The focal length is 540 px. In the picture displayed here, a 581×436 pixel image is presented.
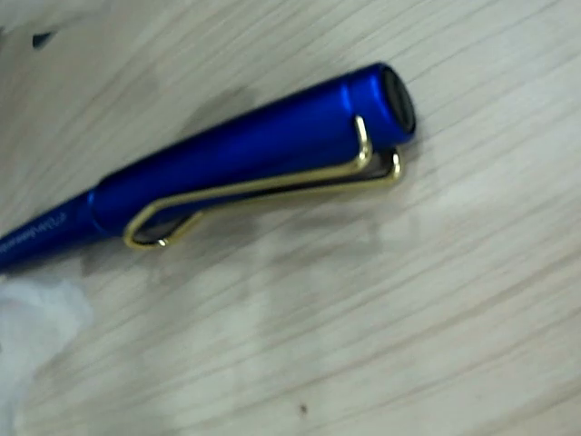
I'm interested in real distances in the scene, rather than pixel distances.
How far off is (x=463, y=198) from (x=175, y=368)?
59 millimetres

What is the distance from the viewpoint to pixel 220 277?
93 millimetres

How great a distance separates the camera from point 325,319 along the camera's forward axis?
8.1cm

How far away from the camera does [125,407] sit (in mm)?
99

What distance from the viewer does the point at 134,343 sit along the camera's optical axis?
0.332ft

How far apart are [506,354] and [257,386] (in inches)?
1.59

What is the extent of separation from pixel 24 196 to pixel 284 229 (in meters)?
0.100

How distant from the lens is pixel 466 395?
0.067 metres

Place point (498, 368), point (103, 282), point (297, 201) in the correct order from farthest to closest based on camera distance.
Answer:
point (103, 282), point (297, 201), point (498, 368)

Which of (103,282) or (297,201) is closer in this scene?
(297,201)

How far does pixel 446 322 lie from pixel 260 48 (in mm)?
64

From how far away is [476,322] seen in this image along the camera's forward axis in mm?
68

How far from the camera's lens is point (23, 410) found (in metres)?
0.122

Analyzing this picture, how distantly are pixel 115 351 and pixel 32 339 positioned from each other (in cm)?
3.8

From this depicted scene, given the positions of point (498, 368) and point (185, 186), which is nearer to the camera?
point (498, 368)

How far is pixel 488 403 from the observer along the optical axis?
6.5cm

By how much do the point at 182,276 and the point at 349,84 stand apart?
48mm

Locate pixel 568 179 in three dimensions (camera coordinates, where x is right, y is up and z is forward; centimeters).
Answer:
(3.4, 0.7, 6.5)

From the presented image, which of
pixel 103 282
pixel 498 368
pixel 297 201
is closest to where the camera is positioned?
pixel 498 368

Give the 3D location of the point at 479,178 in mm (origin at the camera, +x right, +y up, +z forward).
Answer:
(23, 7, 72)

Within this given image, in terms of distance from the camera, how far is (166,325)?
0.098 m

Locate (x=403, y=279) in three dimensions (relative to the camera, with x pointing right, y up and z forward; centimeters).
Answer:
(1.2, -0.7, 7.5)

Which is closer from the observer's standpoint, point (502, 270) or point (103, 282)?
point (502, 270)
